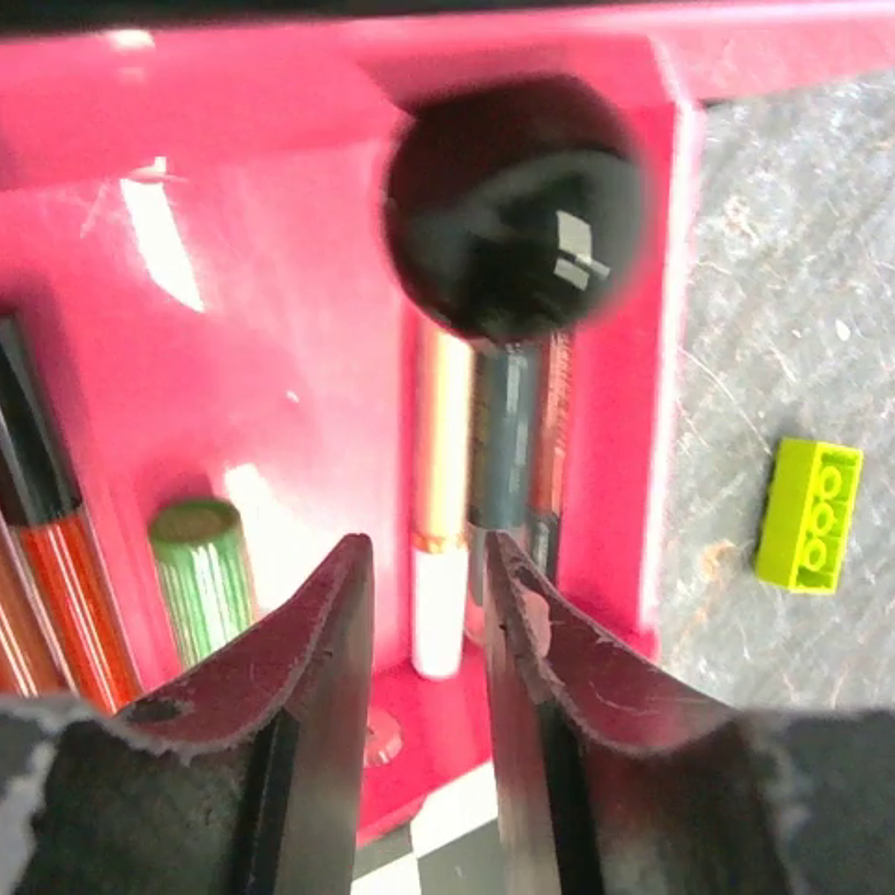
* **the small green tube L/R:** Left.
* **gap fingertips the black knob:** 0.082 m.
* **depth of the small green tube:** 0.161 m.
